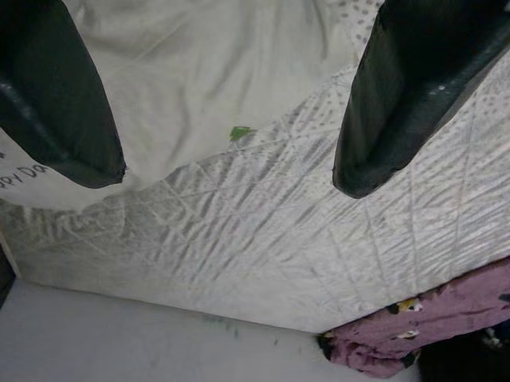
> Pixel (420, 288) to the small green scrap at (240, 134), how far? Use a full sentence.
Going straight from pixel (420, 288) to the small green scrap at (240, 134) covers 94.4 centimeters.
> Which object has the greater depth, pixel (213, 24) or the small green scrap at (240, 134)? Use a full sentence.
Of pixel (213, 24) and the small green scrap at (240, 134), the camera is farther from the small green scrap at (240, 134).
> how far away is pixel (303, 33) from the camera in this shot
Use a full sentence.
The estimated depth of pixel (303, 33) from the camera is 35.4 centimeters.
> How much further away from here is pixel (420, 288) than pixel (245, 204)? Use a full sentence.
The depth of pixel (420, 288) minus the depth of pixel (245, 204) comes out to 32.6 centimeters.
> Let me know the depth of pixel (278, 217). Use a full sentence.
The estimated depth of pixel (278, 217) from the camera is 77.6 centimeters.
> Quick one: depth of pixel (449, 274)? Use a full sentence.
Relative to the camera, pixel (449, 274) sits at a depth of 98.5 centimeters.
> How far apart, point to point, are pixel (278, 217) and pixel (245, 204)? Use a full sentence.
The estimated distance from pixel (245, 204) to pixel (278, 217) is 9.1 centimeters.
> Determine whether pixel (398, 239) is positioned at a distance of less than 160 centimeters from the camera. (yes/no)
Yes
